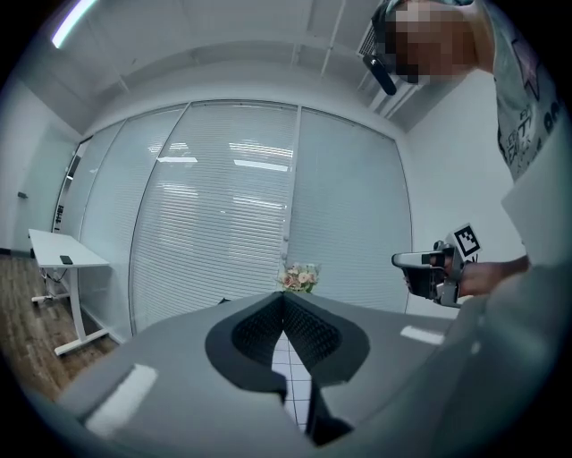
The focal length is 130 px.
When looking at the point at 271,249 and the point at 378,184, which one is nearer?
the point at 271,249

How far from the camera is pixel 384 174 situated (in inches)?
39.54

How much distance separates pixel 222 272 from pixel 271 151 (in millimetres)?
870

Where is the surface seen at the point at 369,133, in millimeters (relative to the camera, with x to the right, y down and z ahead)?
(874, -967, 1085)

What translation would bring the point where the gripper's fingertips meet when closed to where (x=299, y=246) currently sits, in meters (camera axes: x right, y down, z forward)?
(0.084, 0.061, 0.696)

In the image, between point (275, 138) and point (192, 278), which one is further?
point (275, 138)

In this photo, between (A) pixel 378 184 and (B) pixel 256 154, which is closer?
(B) pixel 256 154

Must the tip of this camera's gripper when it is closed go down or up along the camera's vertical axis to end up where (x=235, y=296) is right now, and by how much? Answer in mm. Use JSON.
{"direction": "down", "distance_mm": 352}

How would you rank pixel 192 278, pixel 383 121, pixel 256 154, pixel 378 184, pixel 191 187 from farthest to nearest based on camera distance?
pixel 383 121
pixel 378 184
pixel 256 154
pixel 191 187
pixel 192 278

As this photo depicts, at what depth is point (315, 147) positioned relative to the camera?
951mm

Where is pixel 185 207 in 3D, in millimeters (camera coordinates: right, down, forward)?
(-642, -133, 755)

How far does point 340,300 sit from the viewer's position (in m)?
0.778

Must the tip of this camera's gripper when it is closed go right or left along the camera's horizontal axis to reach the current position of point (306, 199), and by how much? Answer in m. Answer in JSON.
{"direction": "right", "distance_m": 0.133}

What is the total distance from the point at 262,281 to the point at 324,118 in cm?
145.8

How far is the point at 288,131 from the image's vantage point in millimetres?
947

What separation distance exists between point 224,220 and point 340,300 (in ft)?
2.910

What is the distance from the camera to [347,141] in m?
1.011

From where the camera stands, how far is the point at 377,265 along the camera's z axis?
84.8 centimetres

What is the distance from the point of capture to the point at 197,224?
752mm

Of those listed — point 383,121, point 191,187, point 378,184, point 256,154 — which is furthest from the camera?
point 383,121

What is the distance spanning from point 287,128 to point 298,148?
0.225m

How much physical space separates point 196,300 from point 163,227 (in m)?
0.516

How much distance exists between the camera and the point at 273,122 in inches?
37.40

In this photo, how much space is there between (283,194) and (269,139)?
1.533 feet

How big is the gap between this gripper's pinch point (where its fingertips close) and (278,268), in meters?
0.688

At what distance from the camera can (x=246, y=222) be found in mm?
794

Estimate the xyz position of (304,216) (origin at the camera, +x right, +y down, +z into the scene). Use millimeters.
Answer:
(125, -73, 842)
